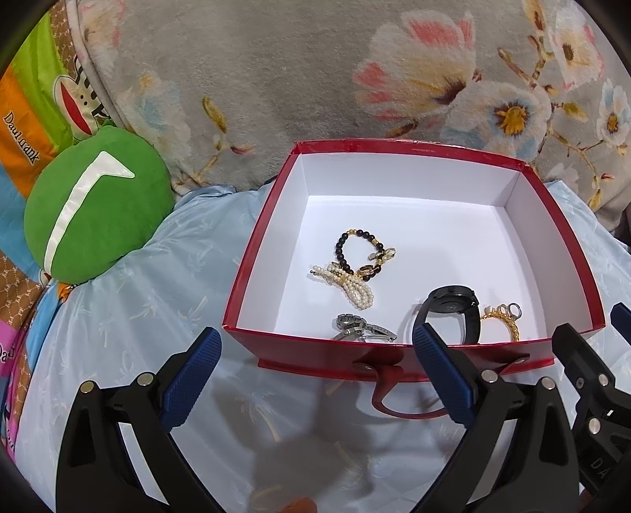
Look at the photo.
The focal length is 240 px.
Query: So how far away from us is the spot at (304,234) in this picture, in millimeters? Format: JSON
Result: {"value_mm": 307}
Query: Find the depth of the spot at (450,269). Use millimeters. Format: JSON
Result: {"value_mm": 247}
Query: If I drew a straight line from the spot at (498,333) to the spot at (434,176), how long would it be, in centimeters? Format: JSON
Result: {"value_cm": 21.3}
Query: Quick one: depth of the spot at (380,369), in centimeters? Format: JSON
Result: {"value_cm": 13.8}
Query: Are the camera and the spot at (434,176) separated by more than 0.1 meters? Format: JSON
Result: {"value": true}
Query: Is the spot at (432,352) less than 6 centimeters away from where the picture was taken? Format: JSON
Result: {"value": false}
